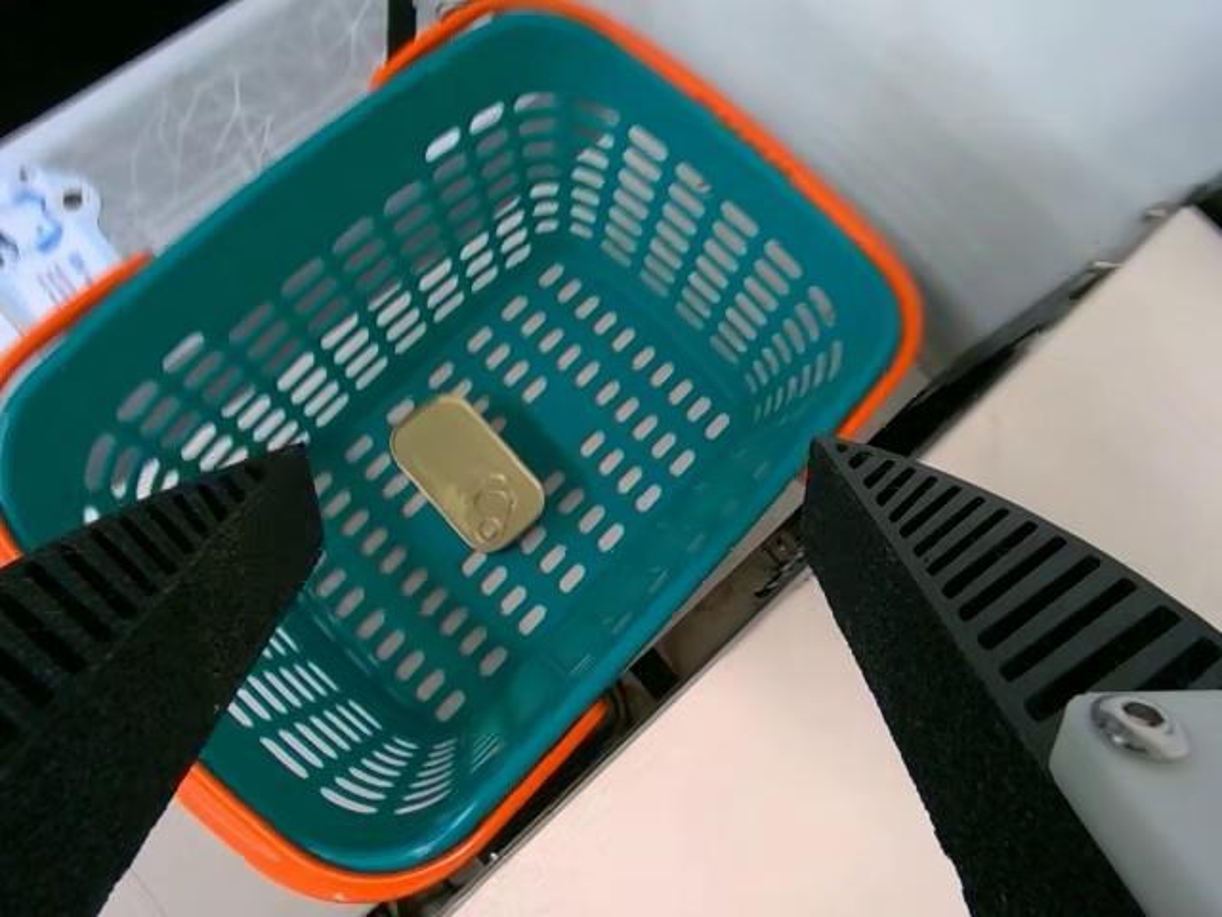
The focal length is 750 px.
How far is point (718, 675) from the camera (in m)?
0.263
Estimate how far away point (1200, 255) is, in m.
0.319
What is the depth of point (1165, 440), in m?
0.297
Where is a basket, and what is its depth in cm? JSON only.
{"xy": [545, 230], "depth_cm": 50.0}
